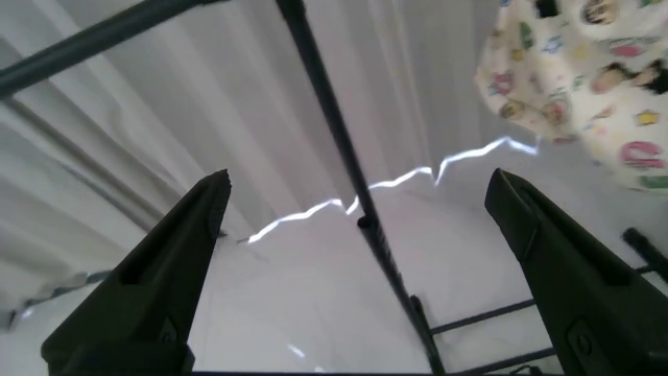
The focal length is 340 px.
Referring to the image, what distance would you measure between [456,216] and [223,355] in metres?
1.04

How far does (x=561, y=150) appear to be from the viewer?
1.35m

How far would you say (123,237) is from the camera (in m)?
1.42

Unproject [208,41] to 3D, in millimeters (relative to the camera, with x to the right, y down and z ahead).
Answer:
(-357, -430, 989)

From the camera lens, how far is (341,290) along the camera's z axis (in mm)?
1301

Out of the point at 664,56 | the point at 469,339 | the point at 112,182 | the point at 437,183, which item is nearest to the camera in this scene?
the point at 664,56

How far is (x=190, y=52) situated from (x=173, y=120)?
246 millimetres

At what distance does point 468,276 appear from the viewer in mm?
1176

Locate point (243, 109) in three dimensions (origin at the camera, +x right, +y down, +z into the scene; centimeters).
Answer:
(-29.9, -27.4, 117.2)

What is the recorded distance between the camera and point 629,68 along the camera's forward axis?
47.7 centimetres

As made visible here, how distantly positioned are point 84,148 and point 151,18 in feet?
3.52

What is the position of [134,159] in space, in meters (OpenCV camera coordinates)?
(-0.712, -0.107, 1.228)

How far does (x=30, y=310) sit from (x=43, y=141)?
1.28 metres

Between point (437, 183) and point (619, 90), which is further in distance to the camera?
point (437, 183)

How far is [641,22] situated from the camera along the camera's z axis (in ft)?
1.40

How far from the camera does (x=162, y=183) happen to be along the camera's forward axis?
134.1cm

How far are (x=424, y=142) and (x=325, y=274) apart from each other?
2.196 ft

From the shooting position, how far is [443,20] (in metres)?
1.08

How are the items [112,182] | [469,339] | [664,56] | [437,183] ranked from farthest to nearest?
[437,183] → [112,182] → [469,339] → [664,56]

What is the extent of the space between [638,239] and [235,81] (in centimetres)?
136.0

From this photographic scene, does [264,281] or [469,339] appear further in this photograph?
[264,281]

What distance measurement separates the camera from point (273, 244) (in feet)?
5.08

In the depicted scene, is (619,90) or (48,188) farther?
(48,188)
